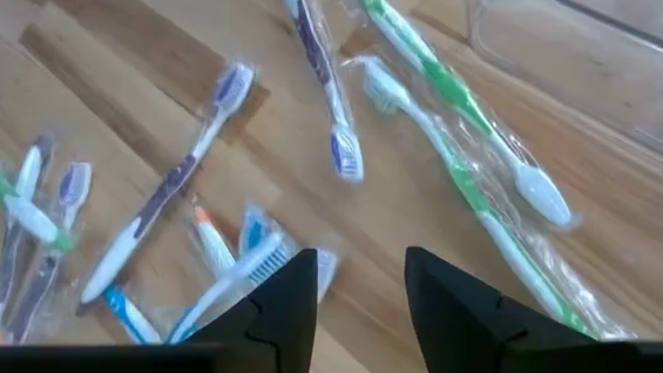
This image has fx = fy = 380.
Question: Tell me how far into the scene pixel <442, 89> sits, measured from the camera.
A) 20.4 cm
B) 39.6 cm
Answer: A

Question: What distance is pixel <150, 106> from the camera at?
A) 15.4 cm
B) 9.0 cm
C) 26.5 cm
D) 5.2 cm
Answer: C

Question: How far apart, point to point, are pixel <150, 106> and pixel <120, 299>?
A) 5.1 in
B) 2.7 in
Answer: A

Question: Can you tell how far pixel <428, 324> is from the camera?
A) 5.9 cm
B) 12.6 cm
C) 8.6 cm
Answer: C

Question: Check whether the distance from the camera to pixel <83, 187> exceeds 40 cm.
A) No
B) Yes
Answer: A

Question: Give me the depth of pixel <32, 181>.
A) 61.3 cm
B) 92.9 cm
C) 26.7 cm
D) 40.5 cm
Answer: C

